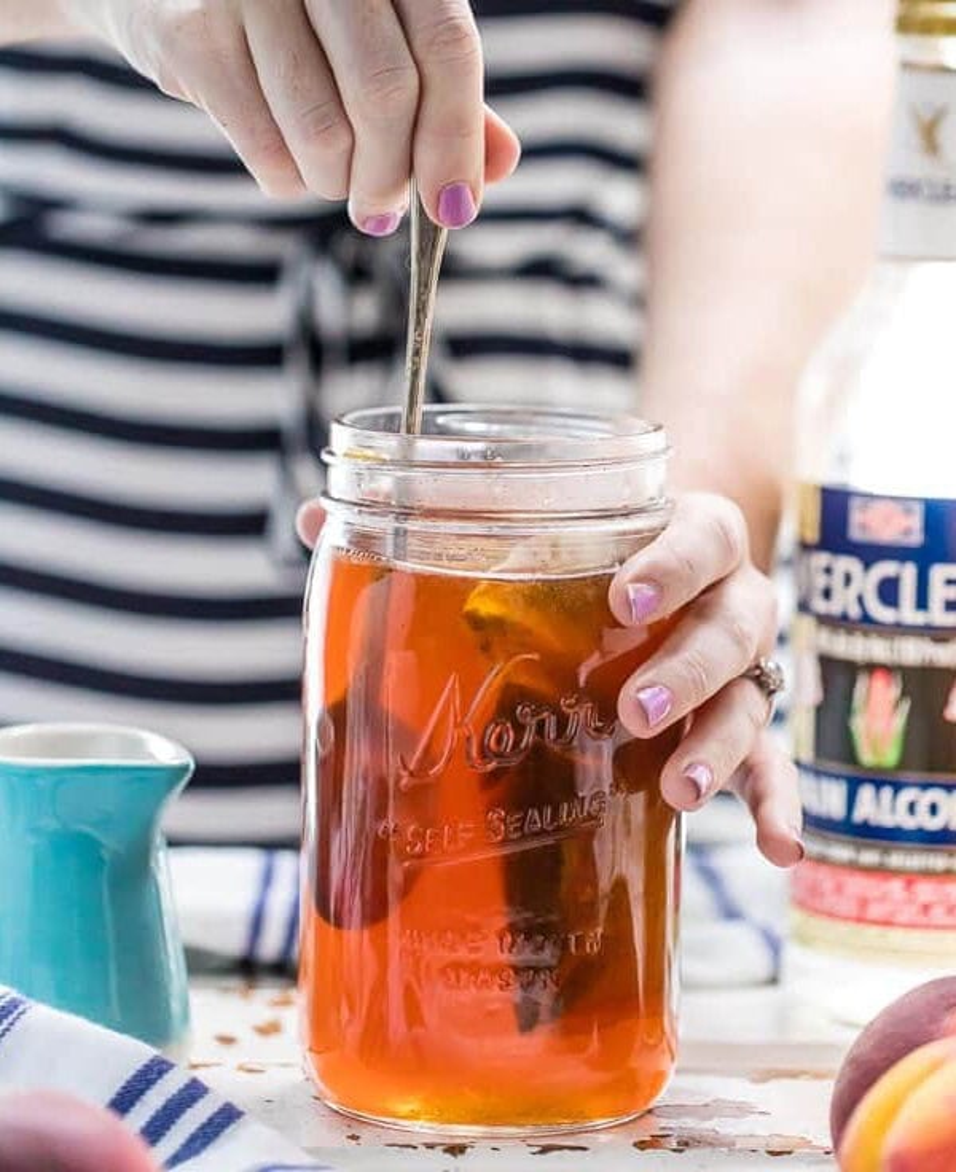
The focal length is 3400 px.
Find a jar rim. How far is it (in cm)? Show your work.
Position in the image: (496, 438)
Edges: (330, 438), (665, 438)
Size in the image = 665 - 330 = 335 px
Actual size: about 8.4 cm
Depth = focal length * actual size / size in the image = 3400 * 8.4 / 335 = 85.3 cm
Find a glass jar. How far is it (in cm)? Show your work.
Position in the image: (486, 777)
Edges: (480, 408), (493, 1128)
Size in the image = sqrt((493 - 480)^2 + (1128 - 408)^2) = 720 px
Actual size: about 17.0 cm
Depth = focal length * actual size / size in the image = 3400 * 17.0 / 720 = 80.3 cm
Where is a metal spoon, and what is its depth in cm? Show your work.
Position in the image: (421, 308)
Edges: (411, 432), (415, 183)
Size in the image = sqrt((415 - 411)^2 + (432 - 183)^2) = 249 px
Actual size: about 6.0 cm
Depth = focal length * actual size / size in the image = 3400 * 6.0 / 249 = 81.9 cm
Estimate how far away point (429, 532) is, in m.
0.80
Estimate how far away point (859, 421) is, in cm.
95.0
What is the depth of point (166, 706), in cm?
125.3
